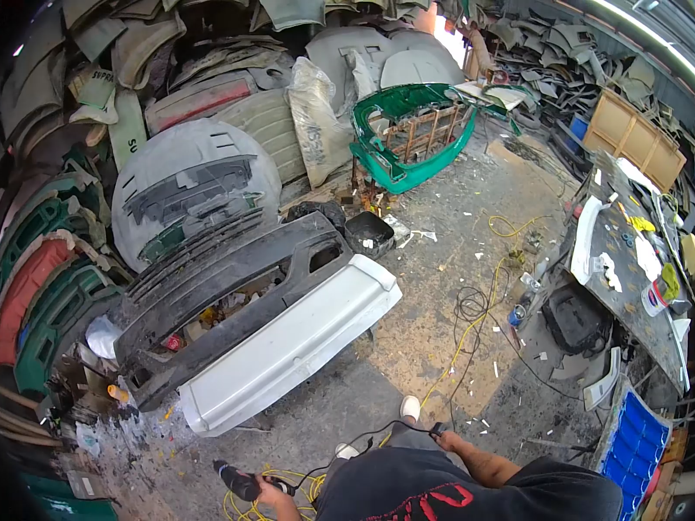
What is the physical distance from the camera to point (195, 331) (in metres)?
1.602

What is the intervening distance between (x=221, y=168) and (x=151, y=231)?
0.763m

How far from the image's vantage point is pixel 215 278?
1.249m

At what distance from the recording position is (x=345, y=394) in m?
1.419

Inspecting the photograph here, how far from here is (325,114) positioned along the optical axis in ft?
7.016

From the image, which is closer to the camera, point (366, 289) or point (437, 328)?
point (366, 289)

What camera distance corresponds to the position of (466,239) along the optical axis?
207.2 centimetres

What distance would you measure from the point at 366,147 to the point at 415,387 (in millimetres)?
1539

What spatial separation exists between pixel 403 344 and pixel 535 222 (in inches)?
74.50

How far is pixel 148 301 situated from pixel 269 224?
881mm

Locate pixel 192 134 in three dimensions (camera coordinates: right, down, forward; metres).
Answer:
(-1.206, -0.949, 1.616)

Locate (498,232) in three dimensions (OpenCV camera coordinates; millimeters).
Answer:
(1351, -256, 2111)

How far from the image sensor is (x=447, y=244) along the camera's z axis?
2051 mm

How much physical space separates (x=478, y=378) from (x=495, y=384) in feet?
0.410

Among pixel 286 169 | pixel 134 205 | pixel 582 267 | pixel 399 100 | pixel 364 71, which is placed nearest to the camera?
pixel 582 267

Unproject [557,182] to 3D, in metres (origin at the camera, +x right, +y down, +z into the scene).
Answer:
(2.793, -1.054, 2.646)

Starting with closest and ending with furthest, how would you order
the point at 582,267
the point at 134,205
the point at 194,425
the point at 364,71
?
the point at 194,425
the point at 582,267
the point at 134,205
the point at 364,71

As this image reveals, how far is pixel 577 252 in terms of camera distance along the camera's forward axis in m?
0.911

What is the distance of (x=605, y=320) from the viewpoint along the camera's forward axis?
138.5 cm

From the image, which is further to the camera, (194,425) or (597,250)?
(597,250)

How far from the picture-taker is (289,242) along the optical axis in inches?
57.67

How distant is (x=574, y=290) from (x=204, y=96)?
3.462 m

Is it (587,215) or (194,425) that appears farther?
(587,215)
